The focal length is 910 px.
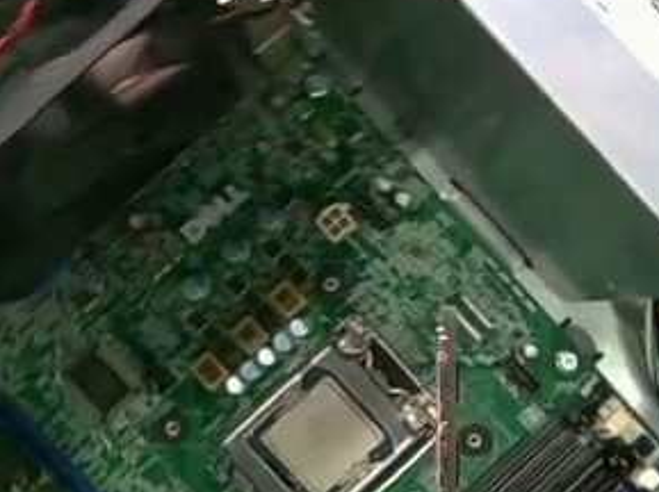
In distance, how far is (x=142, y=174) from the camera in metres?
0.270

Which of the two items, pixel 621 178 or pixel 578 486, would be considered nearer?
pixel 621 178

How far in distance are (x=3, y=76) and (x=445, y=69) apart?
0.347 ft

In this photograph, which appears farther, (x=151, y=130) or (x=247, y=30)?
(x=247, y=30)

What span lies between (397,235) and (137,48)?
0.138m

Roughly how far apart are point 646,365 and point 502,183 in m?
0.103

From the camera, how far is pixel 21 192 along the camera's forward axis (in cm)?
22.1

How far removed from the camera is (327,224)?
0.316 meters

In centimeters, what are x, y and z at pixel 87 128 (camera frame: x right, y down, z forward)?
(-5.6, -2.7, 21.6)

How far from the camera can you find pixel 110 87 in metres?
0.214

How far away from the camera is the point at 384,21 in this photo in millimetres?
248

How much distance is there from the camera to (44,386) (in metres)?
0.322

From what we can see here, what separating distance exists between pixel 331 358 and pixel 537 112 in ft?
0.473

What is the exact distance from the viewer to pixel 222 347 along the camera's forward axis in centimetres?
32.1

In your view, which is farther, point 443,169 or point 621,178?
point 443,169

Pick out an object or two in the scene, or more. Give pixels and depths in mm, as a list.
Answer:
- CPU (320, 438): 311 mm

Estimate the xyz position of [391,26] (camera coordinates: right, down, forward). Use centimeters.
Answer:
(1.7, -5.8, 24.5)

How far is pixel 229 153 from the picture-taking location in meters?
0.327
